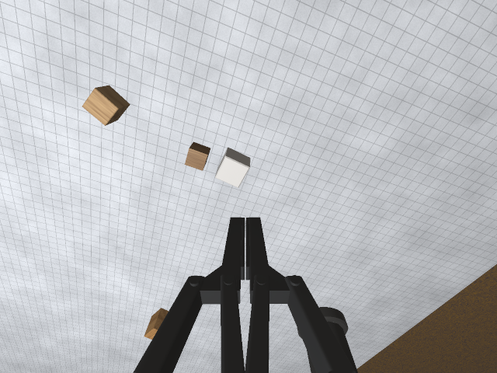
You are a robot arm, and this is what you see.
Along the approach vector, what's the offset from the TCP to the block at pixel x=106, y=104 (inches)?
The block at pixel x=106, y=104 lies ahead of the gripper tips, along the gripper axis, by 4.0 in.

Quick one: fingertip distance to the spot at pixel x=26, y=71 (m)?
The distance from the fingertips to the spot at pixel x=26, y=71 is 0.258 m.

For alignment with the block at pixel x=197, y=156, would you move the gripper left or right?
In this image, the block at pixel x=197, y=156 sits on the gripper's left.

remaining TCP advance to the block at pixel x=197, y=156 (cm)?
The block at pixel x=197, y=156 lies ahead of the gripper tips, along the gripper axis, by 10.4 cm.

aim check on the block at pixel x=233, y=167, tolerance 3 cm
Yes

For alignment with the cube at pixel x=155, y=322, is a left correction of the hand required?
Yes

